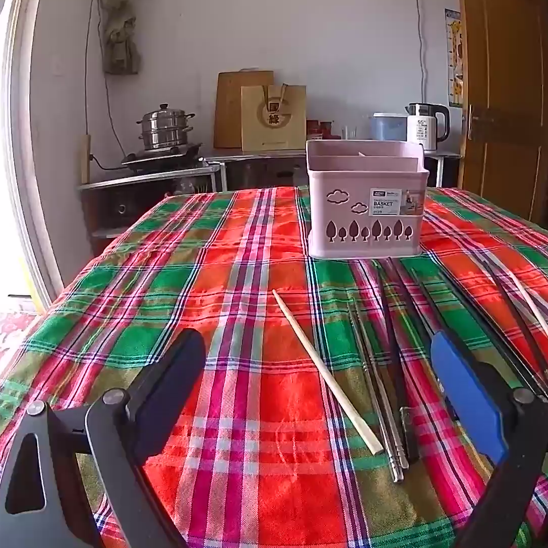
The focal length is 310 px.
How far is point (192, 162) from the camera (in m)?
1.269
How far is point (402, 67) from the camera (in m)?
1.586
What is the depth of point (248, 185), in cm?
159.5
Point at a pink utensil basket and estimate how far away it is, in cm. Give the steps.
Location: (366, 187)
Edge pixels: (310, 199), (424, 199)
Apparent size = 424 − 310 = 114 px
Actual size ≈ 14.0 cm
Distance = focal length × actual size ÷ apparent size = 310 × 14.0 ÷ 114 = 38.1 cm
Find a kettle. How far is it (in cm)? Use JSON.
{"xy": [422, 116], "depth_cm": 128.1}
